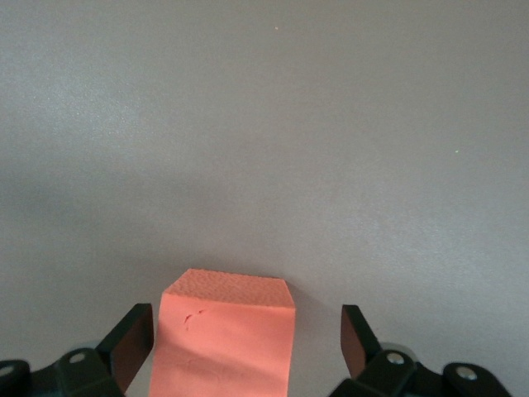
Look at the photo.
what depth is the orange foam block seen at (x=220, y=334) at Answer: Its depth is about 13.0 centimeters.
